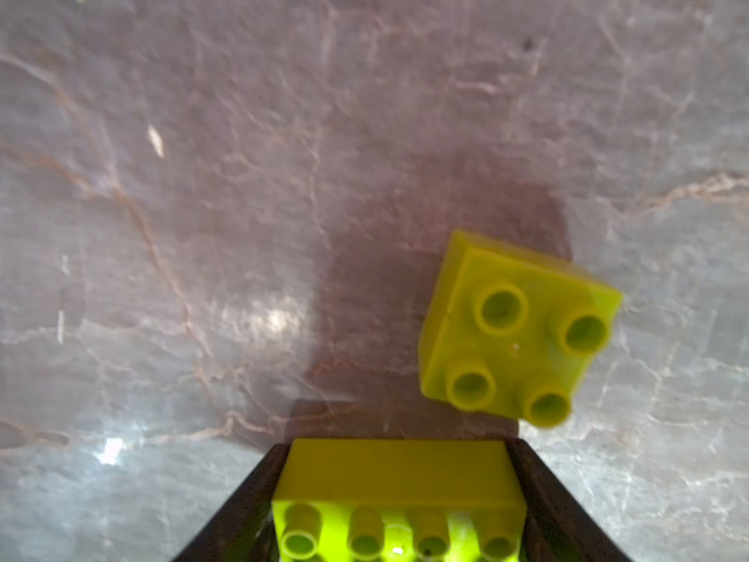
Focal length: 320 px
How far away from the fingertips is the lime oblong brick at (398, 492)?
Answer: 1.7 cm
